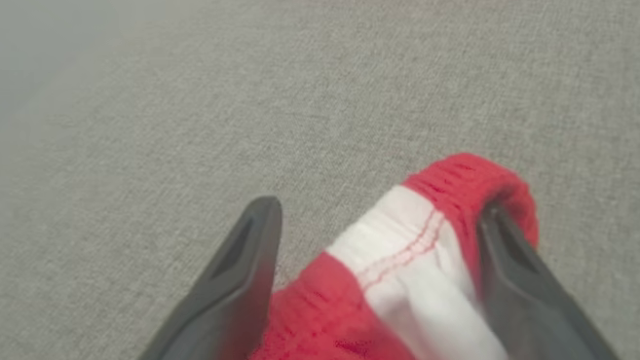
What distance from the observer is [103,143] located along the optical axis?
8.97 inches

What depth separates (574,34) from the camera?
18.8 cm

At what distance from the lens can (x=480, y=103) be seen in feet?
0.581

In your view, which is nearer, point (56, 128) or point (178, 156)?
point (178, 156)

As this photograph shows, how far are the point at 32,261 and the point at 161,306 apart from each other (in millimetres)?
64

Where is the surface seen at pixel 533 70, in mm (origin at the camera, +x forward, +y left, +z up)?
(182, -85, 43)

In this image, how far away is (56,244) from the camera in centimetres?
18.6

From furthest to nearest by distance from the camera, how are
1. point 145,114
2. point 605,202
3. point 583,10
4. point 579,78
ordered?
point 145,114 → point 583,10 → point 579,78 → point 605,202

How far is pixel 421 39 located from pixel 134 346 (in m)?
0.164

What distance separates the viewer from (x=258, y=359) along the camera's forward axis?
0.085 metres

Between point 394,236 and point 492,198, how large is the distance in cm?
2.2

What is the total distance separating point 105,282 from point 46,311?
0.020 metres

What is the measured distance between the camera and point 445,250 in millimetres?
91

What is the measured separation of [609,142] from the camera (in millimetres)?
151

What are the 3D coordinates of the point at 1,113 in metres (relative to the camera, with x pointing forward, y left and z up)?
(0.582, 0.358, 0.076)

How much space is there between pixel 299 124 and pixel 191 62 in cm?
9.8

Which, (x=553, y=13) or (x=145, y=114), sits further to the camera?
(x=145, y=114)

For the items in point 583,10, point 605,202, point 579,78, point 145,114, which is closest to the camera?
point 605,202

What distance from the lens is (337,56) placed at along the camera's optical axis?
223 millimetres

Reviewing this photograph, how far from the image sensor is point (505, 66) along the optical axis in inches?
7.36

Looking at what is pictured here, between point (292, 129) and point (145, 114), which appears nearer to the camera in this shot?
point (292, 129)

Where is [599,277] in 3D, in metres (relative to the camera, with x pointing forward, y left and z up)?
(0.123, -0.075, -0.027)

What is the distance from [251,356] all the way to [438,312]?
3.3cm
